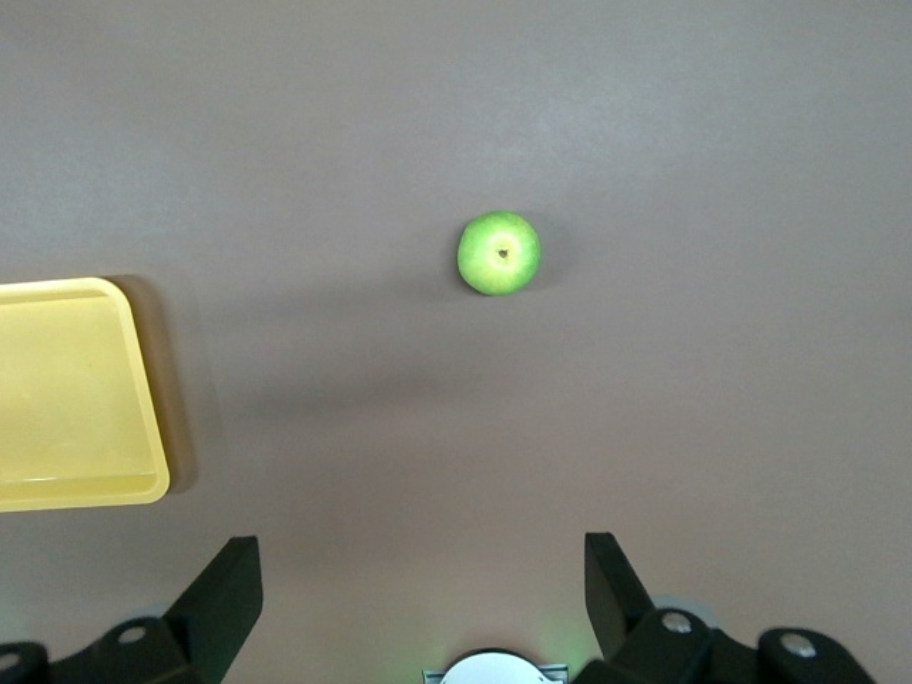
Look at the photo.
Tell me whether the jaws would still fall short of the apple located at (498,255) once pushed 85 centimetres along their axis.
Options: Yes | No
No
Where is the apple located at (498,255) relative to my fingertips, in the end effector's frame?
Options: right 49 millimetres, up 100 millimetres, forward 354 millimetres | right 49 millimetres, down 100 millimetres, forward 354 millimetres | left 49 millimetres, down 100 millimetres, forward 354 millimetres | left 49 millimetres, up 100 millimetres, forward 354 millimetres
right 49 millimetres, up 100 millimetres, forward 354 millimetres
